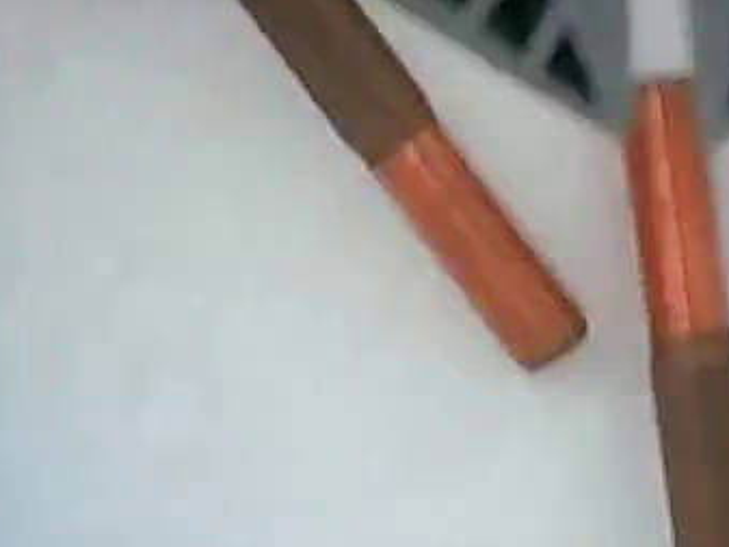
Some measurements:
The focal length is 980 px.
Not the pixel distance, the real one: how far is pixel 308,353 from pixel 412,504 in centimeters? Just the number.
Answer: 4.1
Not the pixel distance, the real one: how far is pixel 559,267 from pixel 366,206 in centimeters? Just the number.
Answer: 4.4
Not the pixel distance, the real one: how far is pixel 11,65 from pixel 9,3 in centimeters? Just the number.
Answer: 1.4
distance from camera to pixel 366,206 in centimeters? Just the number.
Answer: 21.9
